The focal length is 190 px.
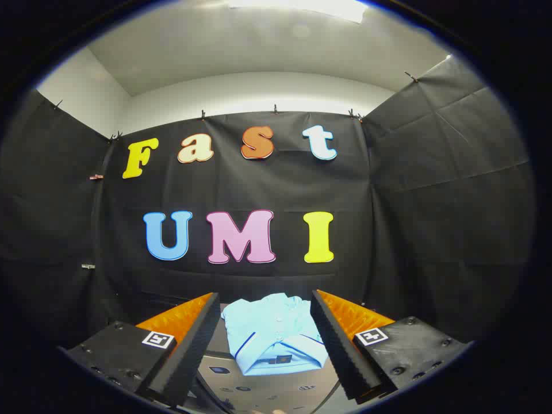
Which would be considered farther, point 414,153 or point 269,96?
point 269,96

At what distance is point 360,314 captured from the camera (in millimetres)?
97

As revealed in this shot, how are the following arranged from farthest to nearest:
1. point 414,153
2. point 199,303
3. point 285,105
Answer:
point 285,105, point 414,153, point 199,303

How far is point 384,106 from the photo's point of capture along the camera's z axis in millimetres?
839

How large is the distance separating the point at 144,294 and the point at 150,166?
932 mm

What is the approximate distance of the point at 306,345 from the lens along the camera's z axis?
27.9 centimetres

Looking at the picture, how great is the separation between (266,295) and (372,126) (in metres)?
1.281

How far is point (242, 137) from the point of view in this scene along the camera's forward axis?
1067 mm

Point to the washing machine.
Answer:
(261, 391)

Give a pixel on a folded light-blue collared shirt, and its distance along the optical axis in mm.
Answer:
(275, 333), 337 mm

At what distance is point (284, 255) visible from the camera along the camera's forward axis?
35.63 inches

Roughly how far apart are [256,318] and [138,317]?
0.972 m

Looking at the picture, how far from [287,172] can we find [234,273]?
2.196 feet

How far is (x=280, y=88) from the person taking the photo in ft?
4.131

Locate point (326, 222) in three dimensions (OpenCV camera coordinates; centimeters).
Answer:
(26.4, 9.2, 94.8)

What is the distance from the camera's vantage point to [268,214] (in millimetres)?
955

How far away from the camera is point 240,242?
92.0 cm

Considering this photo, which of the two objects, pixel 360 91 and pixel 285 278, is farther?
pixel 360 91

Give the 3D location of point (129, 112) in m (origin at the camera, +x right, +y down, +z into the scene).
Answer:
(-1.486, -1.150, 1.246)
